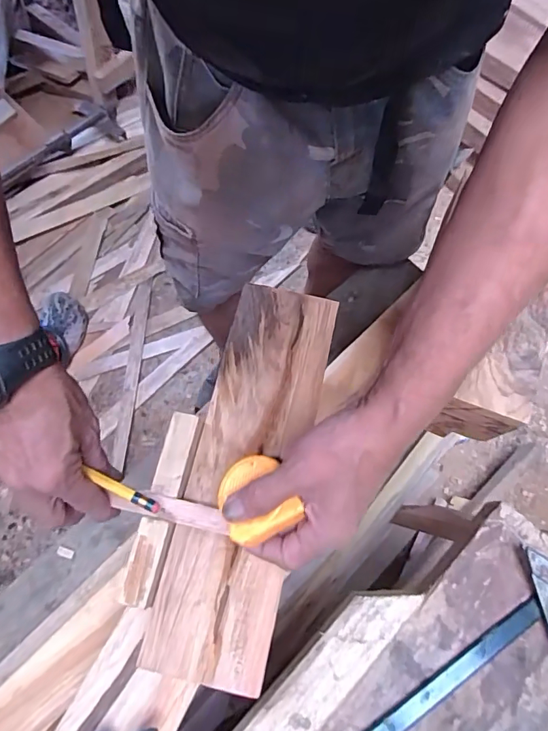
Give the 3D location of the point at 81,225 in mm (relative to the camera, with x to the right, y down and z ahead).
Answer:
(-527, -382, 1261)

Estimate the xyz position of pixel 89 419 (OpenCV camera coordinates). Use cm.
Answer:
(-14.8, 4.3, 37.0)

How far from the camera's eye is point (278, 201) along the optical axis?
532 millimetres

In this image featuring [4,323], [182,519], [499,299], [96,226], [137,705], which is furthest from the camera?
[96,226]

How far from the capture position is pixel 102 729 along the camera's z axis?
43.1cm

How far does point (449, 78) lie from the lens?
16.93 inches

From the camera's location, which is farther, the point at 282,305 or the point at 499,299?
the point at 282,305

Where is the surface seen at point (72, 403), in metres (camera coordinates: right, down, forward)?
(-0.153, 0.029, 0.352)

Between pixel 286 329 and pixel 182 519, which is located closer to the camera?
pixel 182 519

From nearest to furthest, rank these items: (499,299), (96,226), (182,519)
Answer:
(499,299)
(182,519)
(96,226)

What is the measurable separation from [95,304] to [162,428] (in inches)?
14.94

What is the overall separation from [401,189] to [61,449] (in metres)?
0.446

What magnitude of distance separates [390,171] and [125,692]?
593mm

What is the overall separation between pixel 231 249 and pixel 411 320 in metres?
0.335

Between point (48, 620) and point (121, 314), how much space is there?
2.575 ft

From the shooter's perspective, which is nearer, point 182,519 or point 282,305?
point 182,519

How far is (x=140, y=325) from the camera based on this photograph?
1.221 metres

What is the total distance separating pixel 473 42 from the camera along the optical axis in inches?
16.37

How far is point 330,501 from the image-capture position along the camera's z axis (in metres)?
0.305

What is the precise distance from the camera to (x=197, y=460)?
42.3 centimetres

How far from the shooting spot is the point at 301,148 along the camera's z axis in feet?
1.507

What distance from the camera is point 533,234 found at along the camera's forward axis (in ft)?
0.851

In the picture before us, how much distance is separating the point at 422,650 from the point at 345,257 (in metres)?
0.560
